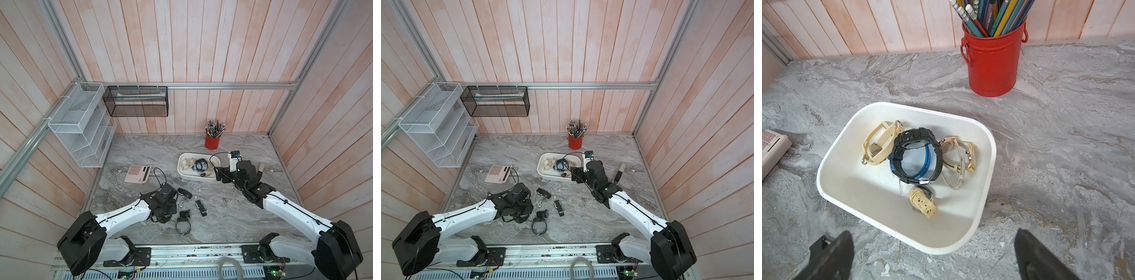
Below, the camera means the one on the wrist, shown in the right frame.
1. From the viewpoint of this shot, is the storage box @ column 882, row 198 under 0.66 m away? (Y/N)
Y
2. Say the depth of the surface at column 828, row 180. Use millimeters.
The surface at column 828, row 180 sits about 276 mm away.
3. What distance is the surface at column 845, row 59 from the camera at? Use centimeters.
It's 56.3 cm away.
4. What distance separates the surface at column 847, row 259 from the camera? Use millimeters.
Depth: 87 mm.
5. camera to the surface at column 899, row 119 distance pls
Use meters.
About 0.336 m.
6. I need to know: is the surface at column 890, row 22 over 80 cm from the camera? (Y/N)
N
